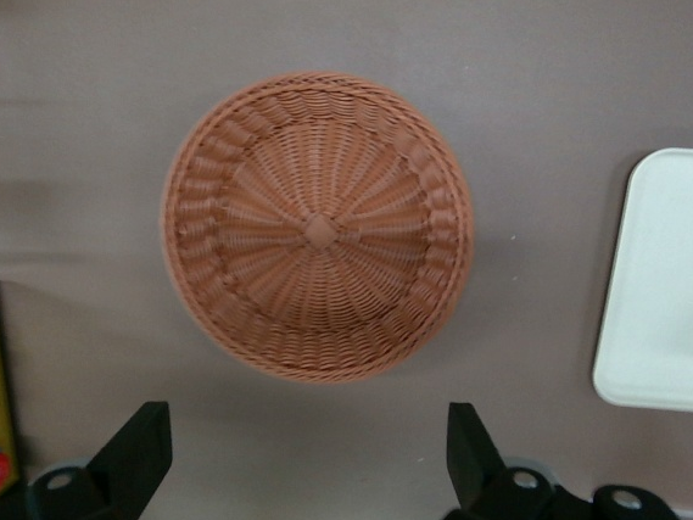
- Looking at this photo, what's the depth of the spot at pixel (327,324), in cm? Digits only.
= 49.8
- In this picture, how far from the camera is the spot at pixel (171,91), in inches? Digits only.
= 18.8
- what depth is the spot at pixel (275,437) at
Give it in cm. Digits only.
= 55.5
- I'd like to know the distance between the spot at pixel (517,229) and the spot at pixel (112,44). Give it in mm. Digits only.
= 447
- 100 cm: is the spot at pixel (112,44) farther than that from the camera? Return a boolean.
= False
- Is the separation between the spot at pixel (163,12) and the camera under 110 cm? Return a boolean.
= True
